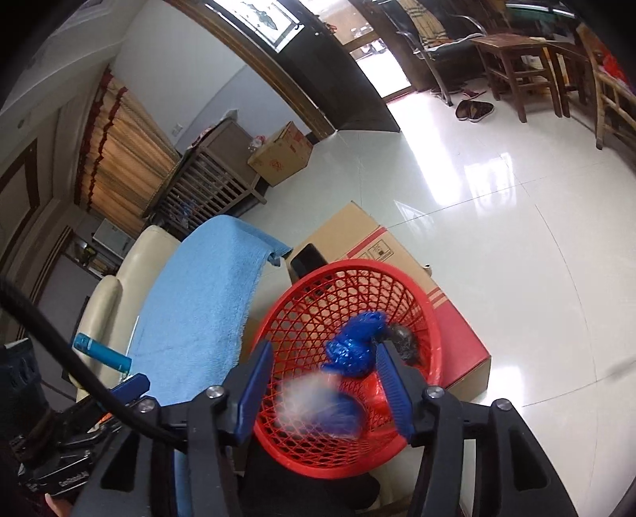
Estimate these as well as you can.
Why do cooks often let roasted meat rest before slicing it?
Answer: Resting helps the meat hold on to its juices when it is cut.
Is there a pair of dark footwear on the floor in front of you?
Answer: Yes, there is.
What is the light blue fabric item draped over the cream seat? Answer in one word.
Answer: Towel
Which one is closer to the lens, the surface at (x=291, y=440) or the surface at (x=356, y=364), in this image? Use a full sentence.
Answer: Looking at the surface at (x=291, y=440) and the surface at (x=356, y=364), the camera sits closer to the surface at (x=291, y=440).
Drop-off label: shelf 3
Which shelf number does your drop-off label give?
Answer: Shelf 3
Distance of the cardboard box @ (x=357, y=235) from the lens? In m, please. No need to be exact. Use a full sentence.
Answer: In this image, the depth of the cardboard box @ (x=357, y=235) is roughly 0.50 metres.
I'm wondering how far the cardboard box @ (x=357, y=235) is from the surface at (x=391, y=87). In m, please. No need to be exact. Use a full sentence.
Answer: The distance separating the surface at (x=391, y=87) and the cardboard box @ (x=357, y=235) is roughly 2.37 metres.
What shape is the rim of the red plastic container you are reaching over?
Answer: Round
